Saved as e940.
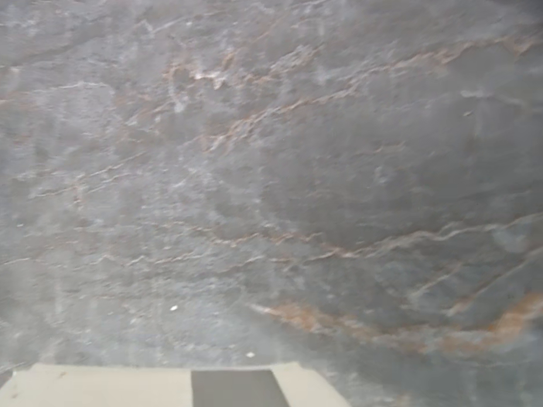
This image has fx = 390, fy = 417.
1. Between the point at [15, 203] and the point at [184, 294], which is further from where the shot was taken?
The point at [15, 203].
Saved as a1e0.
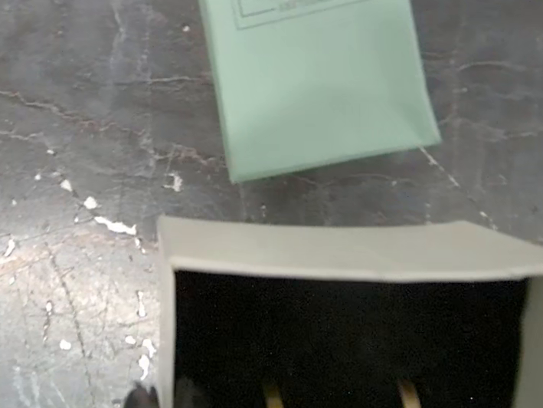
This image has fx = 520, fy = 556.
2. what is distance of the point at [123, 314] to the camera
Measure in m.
About 0.166 m.
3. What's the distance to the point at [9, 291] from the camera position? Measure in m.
About 0.160 m.
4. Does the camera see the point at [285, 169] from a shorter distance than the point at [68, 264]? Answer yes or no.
Yes.
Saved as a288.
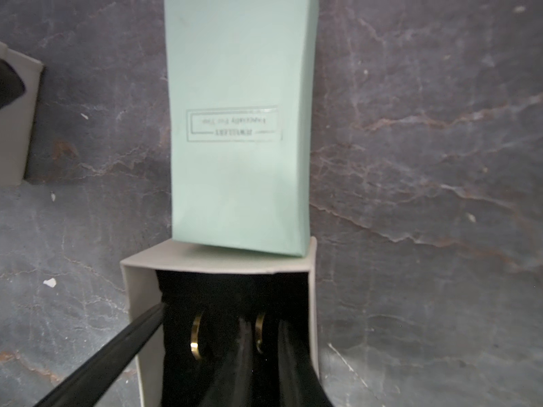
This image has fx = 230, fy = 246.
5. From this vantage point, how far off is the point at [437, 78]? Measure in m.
About 0.085 m.
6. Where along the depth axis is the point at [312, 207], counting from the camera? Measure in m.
About 0.101 m.
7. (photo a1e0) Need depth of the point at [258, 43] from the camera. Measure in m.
About 0.122 m.
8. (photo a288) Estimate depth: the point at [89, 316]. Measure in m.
About 0.141 m.
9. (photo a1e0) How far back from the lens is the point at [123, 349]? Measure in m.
About 0.169 m.
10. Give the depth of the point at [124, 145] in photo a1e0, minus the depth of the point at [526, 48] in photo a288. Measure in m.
0.075 m.
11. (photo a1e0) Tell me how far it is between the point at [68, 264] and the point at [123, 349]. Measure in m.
About 0.031 m.
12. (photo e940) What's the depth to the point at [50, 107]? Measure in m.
About 0.254 m.
